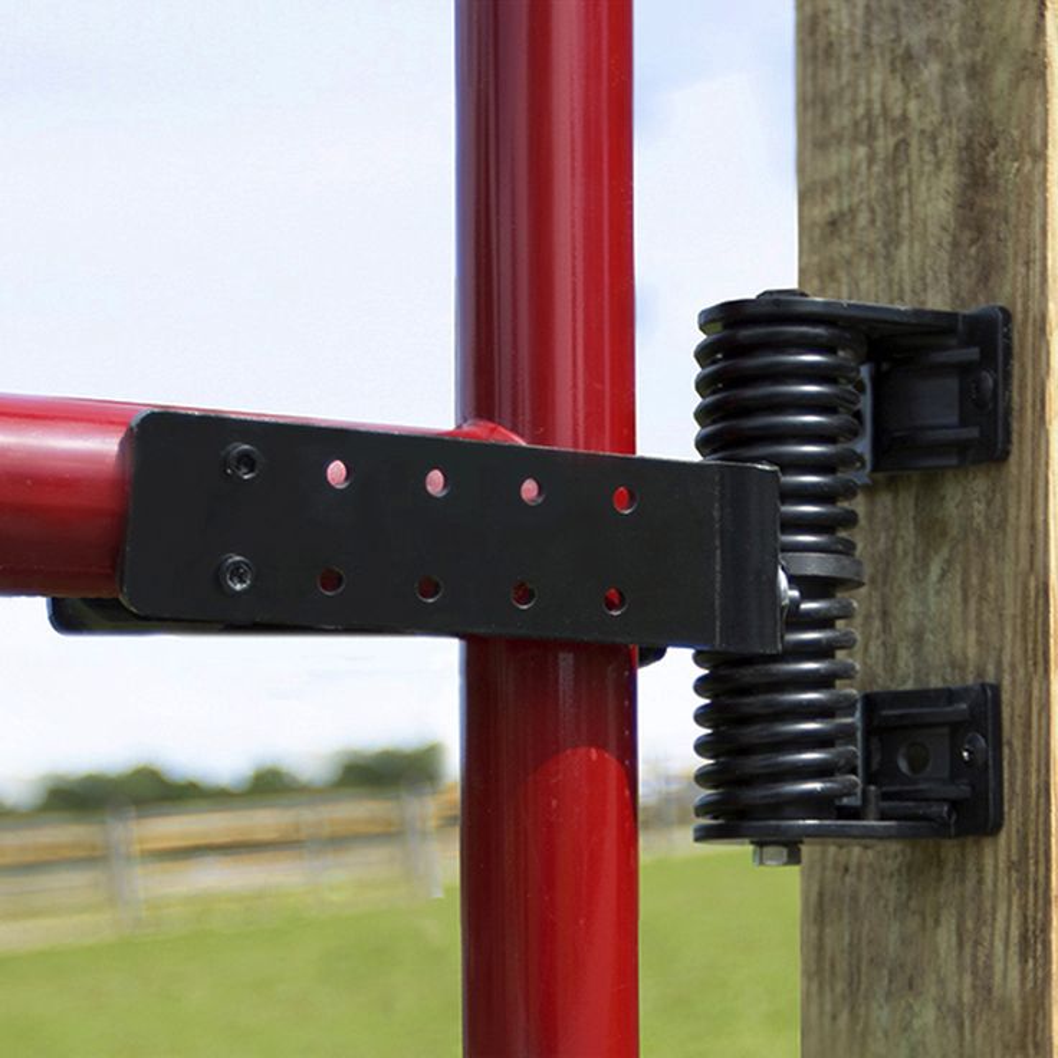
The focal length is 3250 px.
The physical length of the gate hinge assembly located at column 627, row 557 comes to roughly 250mm.
The physical length of the black hinge plate located at column 449, row 538 comes to roughly 174mm.
The physical length of the spring coil comes to roughly 147mm.
To grasp the black hinge plate located at column 449, row 538, the gripper must open about 51mm.
To grasp the spring coil, the gripper must open about 52mm.
The spring coil sits 961mm from the camera.
